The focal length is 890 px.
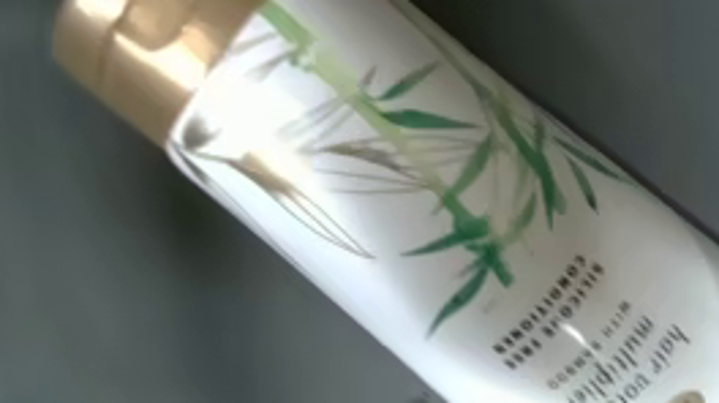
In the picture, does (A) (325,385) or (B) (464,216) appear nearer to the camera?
(B) (464,216)

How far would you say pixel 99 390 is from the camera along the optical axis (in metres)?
0.206

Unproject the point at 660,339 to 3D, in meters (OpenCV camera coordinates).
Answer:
(0.055, 0.025, 0.158)

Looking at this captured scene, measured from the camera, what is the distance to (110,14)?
0.493 feet

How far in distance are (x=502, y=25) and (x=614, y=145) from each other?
35 millimetres

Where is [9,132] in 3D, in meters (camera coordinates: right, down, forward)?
(-0.077, -0.015, 0.204)

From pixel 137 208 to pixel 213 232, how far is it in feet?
0.059

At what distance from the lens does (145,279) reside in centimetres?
20.3

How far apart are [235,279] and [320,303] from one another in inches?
0.78

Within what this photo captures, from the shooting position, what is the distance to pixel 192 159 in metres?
0.159

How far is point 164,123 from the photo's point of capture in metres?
0.157

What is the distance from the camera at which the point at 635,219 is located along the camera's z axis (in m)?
0.160

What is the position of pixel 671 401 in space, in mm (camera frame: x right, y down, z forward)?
(58, 37, 159)

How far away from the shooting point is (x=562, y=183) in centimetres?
15.7

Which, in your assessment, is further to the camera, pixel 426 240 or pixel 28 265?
pixel 28 265

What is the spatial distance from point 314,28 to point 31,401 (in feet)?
0.386

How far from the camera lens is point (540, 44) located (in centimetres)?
19.0

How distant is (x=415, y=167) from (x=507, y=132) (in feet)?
0.061

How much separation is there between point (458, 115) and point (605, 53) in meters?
0.052

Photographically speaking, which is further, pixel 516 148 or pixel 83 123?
pixel 83 123

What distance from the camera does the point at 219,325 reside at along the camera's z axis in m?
0.201
